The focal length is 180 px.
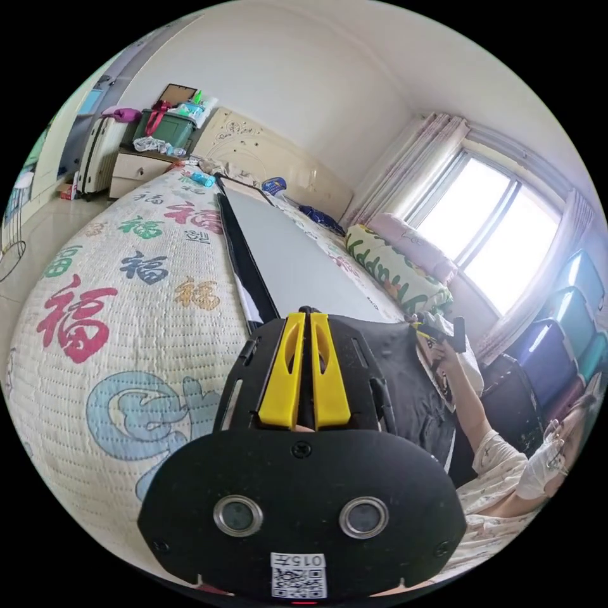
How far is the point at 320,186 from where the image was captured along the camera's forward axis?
364.6 centimetres

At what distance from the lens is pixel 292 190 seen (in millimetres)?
3456

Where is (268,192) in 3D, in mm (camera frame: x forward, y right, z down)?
(3093, -745, -2382)

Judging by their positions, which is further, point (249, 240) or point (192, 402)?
point (249, 240)

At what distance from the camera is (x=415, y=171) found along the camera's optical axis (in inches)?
112.67

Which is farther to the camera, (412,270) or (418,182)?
(418,182)

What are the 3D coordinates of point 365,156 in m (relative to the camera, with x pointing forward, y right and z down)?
(3.377, 1.527, -3.927)

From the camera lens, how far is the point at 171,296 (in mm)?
439

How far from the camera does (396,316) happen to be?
1.726 metres

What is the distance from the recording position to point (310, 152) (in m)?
2.926

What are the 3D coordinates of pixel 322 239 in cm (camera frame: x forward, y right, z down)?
(237.5, 22.9, -100.9)

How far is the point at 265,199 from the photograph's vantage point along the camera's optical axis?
2.310 metres

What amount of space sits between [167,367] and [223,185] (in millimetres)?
2388

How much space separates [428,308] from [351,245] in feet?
5.396

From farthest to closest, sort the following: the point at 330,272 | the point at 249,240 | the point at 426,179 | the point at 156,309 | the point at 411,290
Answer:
the point at 426,179 → the point at 411,290 → the point at 330,272 → the point at 249,240 → the point at 156,309

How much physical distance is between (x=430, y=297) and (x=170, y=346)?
2582 millimetres

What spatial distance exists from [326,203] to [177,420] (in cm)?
486.1

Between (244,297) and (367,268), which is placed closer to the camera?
(244,297)

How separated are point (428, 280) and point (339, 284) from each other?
1.670m

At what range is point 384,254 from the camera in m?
2.491

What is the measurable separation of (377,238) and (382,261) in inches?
19.58

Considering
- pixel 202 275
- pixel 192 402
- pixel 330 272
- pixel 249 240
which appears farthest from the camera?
pixel 330 272

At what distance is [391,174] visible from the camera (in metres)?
3.305
